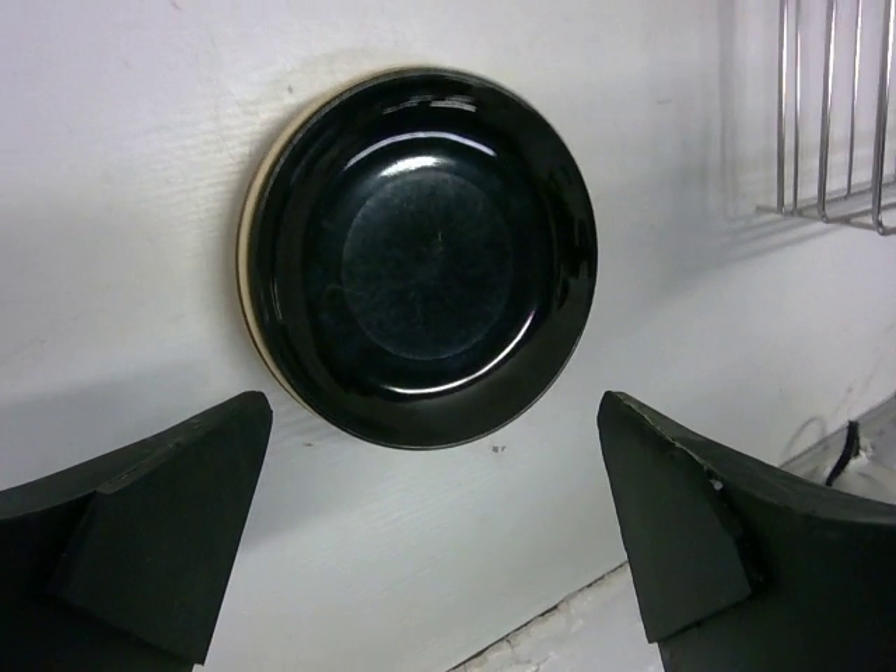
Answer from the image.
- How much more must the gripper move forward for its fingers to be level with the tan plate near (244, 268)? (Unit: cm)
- 5.6 centimeters
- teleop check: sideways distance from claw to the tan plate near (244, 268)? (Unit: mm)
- left 65 millimeters
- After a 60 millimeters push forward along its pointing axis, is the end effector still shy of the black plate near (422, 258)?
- yes
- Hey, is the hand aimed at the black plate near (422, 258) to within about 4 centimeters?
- yes
